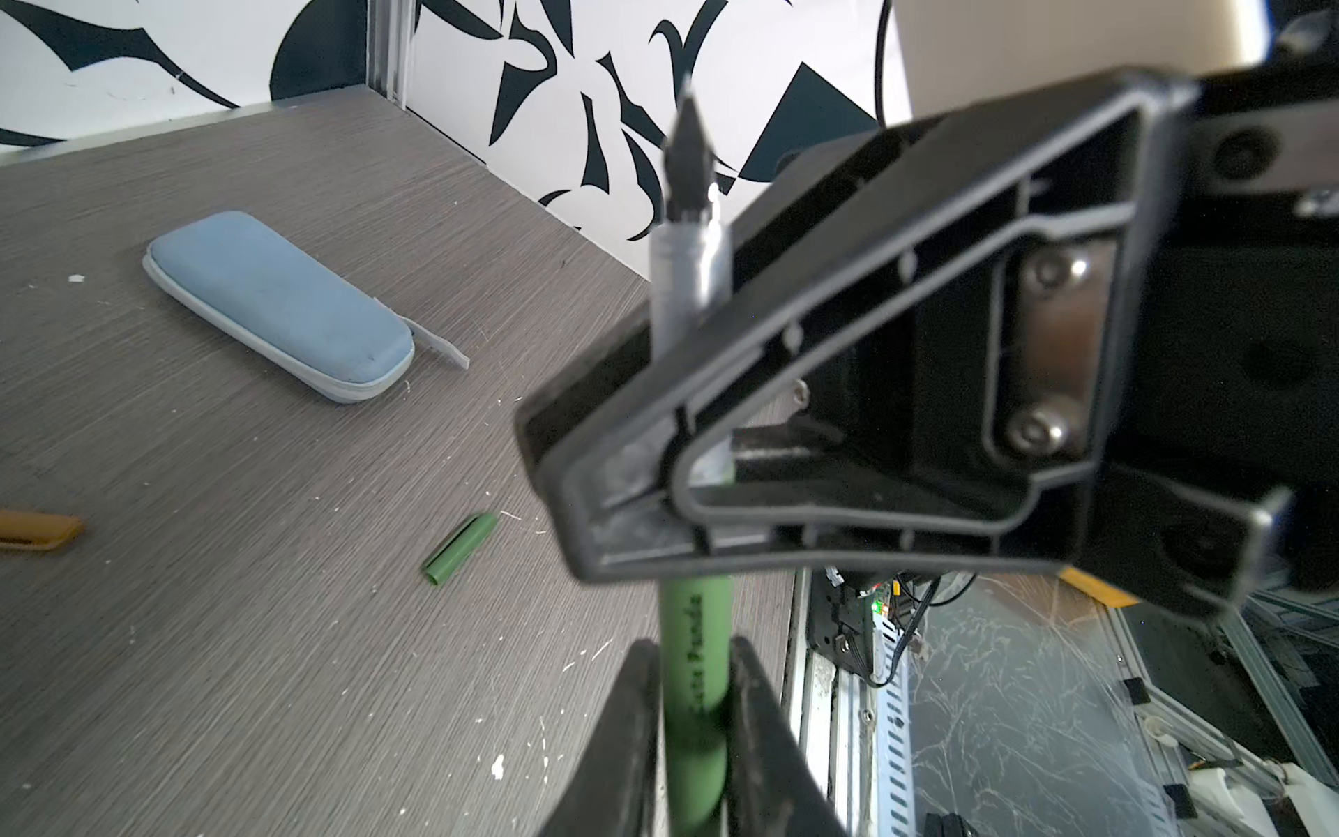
**How wide should I open the fingers to get around the pale blue zip case? A rough figure will do.**
3in

